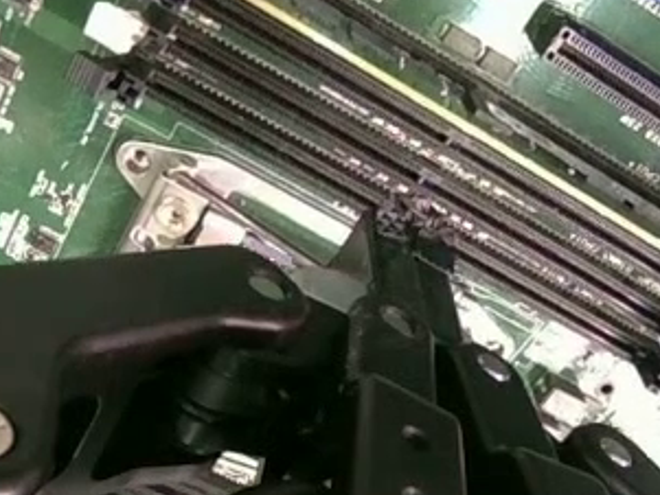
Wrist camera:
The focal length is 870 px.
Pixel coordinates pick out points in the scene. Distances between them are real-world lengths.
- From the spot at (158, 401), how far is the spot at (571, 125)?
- 0.116 metres.
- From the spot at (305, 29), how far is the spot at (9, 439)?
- 0.091 metres.
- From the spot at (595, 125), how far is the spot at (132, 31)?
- 0.095 metres.
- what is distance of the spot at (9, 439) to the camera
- 0.071 metres.
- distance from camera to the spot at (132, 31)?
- 0.160 metres.
